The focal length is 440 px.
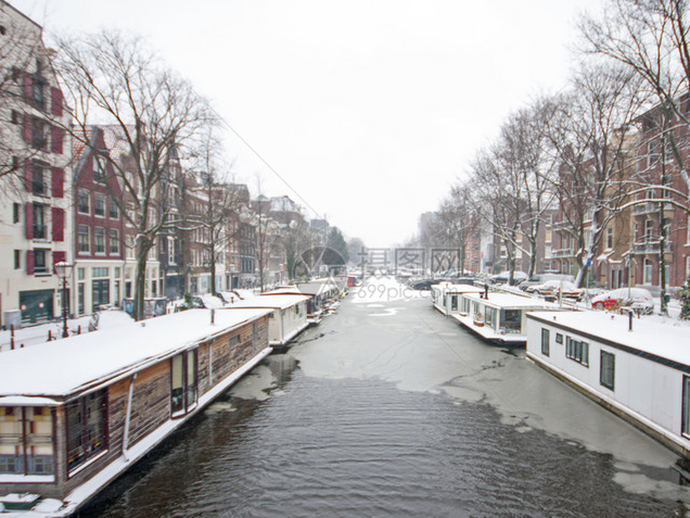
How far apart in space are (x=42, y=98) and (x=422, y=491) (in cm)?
2786

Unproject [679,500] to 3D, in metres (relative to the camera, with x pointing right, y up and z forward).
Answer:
(6.56, -4.73, 7.92)

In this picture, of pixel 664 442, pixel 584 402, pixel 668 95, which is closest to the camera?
pixel 664 442

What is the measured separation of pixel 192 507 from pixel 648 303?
25.9 m

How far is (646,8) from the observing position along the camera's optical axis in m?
18.2

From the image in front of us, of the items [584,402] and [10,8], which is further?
[10,8]

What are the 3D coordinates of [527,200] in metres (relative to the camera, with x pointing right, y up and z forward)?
(17.70, 5.61, 41.12)

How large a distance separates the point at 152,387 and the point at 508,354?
56.1ft

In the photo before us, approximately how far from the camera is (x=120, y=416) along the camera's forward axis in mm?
9675

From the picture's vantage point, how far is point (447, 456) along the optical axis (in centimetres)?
1058

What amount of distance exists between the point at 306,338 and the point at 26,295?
1730cm

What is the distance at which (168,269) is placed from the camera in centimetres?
4554

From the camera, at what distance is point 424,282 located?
68.3 meters

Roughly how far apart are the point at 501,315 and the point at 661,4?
16.0 metres

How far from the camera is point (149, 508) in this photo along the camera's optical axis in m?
8.73

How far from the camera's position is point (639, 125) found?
29746 millimetres

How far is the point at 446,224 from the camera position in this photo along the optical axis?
73953 millimetres

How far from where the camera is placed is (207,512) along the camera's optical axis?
8606 millimetres

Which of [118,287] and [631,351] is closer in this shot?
[631,351]

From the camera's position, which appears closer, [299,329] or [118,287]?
[299,329]

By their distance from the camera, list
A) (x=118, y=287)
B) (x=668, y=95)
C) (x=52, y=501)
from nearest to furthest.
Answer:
(x=52, y=501) < (x=668, y=95) < (x=118, y=287)

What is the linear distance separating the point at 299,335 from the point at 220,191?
1568 centimetres

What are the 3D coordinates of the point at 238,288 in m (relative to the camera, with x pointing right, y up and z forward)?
(-14.49, -4.14, 61.25)
